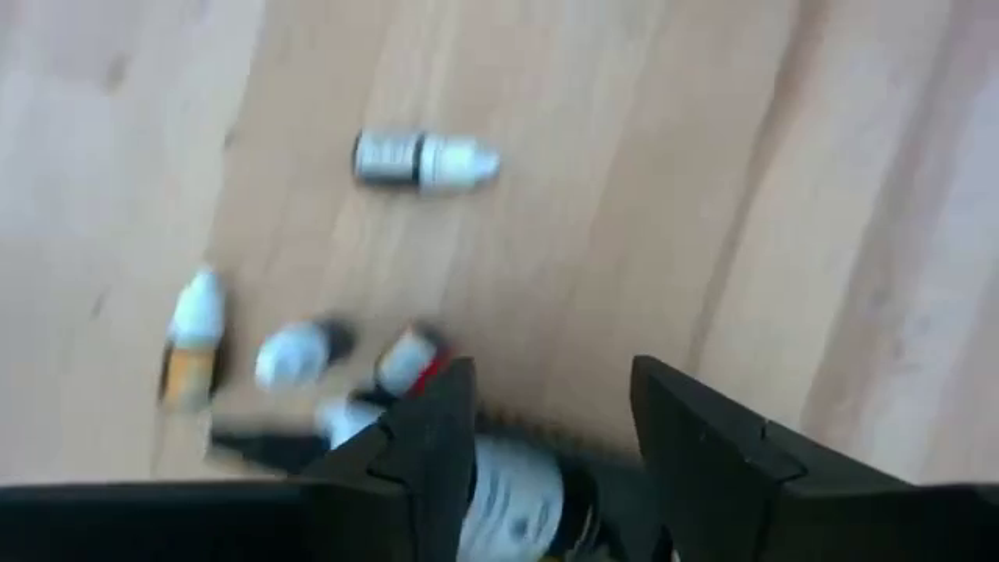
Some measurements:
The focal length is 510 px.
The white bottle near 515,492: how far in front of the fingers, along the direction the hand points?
17 mm
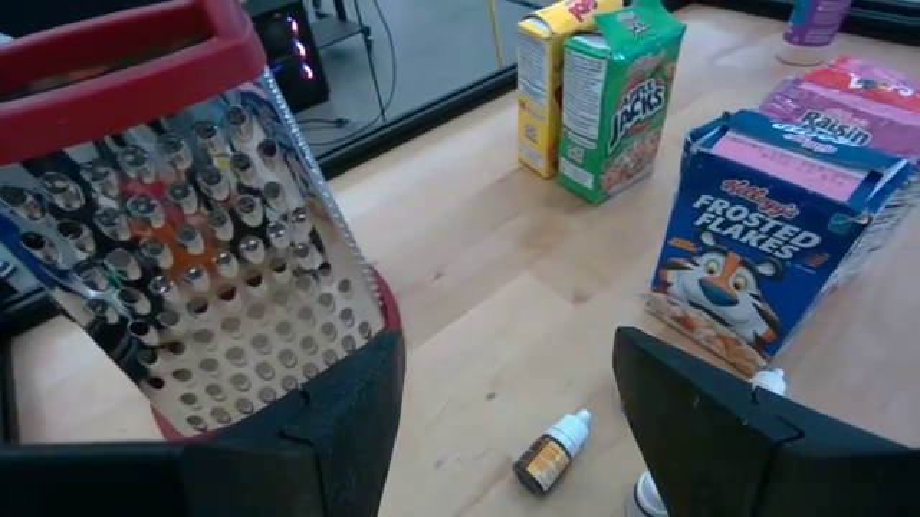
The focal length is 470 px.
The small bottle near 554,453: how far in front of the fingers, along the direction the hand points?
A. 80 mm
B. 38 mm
A
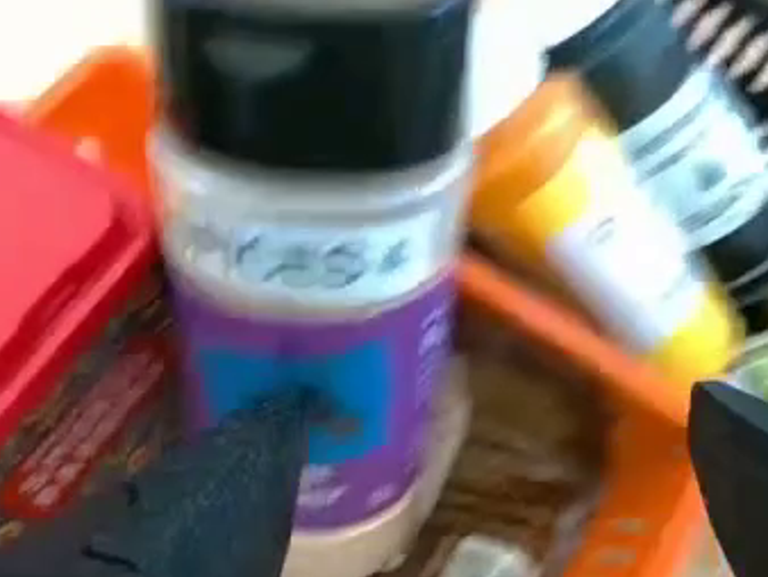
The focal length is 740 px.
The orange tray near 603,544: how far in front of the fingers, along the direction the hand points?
8 mm
